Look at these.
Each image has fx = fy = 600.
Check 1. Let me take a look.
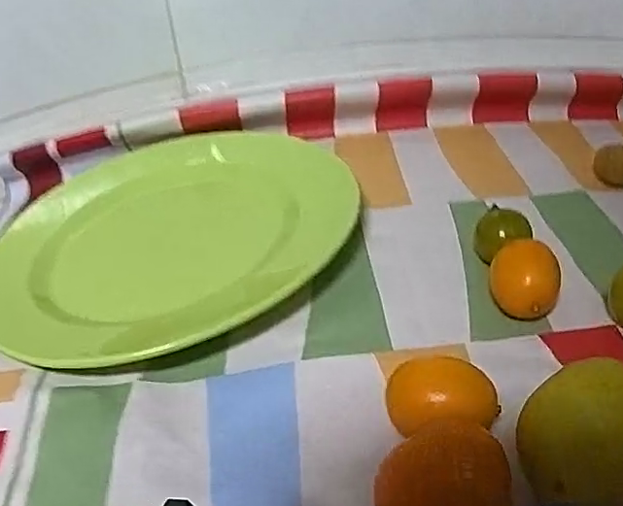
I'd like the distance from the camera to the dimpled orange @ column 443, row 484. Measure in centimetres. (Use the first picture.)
15.0 cm.

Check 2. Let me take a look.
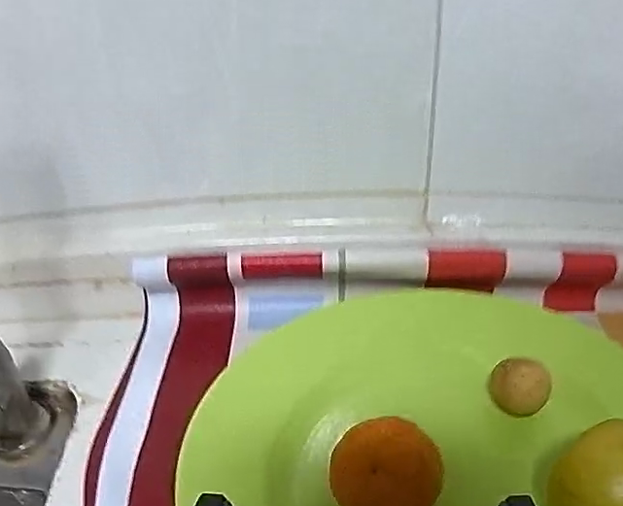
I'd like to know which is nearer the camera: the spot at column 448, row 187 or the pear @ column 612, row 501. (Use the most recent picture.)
The pear @ column 612, row 501.

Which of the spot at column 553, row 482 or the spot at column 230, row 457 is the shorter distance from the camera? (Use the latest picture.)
The spot at column 553, row 482.

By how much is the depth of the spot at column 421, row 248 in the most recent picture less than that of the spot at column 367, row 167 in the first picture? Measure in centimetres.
7.3 cm.

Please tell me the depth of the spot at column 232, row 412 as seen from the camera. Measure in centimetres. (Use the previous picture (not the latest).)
22.1 cm.

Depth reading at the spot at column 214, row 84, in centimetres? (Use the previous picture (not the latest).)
42.5 cm.

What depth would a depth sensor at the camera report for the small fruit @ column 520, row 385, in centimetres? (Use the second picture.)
24.0 cm.

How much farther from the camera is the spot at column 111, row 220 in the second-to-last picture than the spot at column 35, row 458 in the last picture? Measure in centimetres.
9.6 cm.

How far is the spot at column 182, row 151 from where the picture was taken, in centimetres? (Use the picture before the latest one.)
40.0 cm.

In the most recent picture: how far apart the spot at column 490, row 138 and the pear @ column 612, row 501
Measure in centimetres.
19.5 cm.

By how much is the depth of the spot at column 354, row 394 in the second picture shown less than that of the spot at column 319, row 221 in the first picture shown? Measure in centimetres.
4.2 cm.

